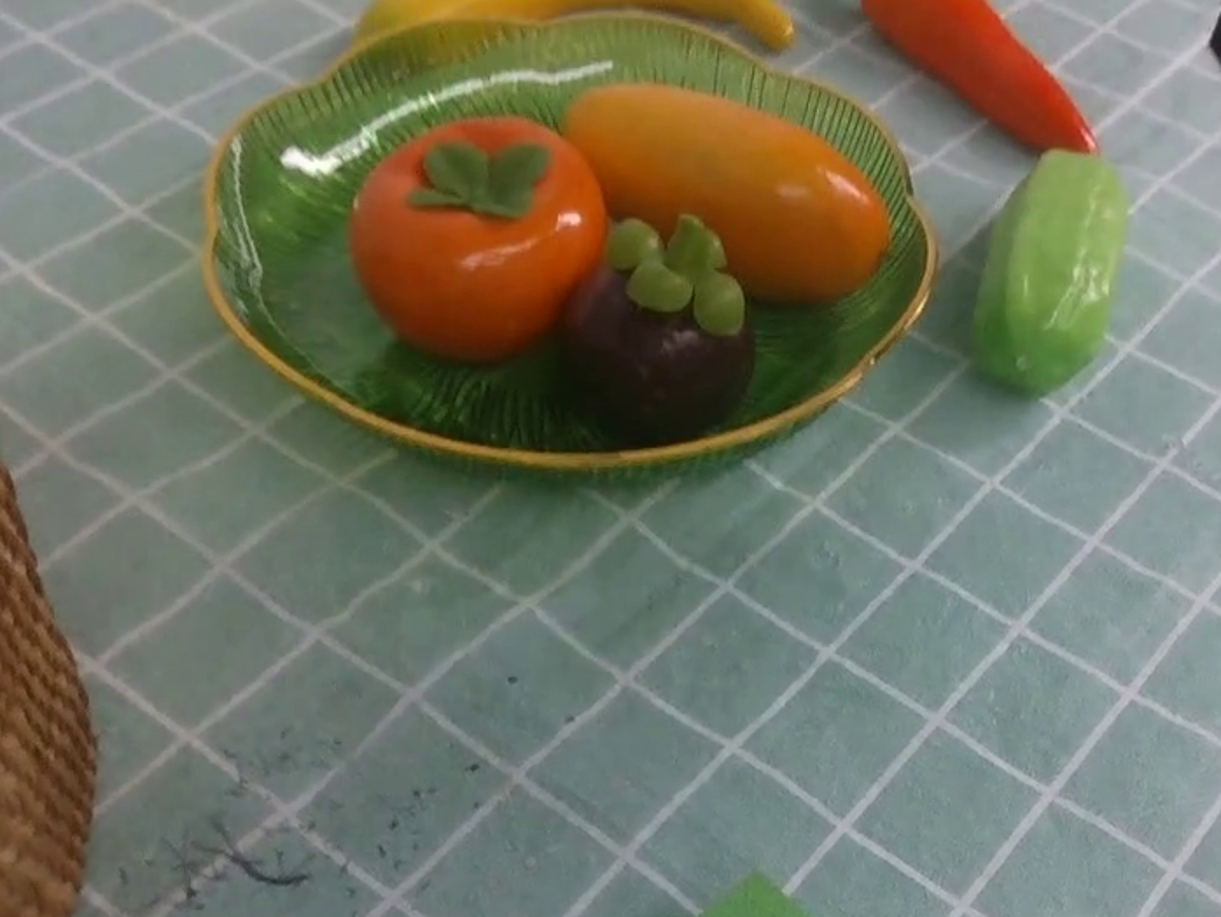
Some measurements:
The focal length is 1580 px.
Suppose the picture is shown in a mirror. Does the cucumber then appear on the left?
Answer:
yes
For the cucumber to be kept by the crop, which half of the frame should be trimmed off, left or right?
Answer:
left
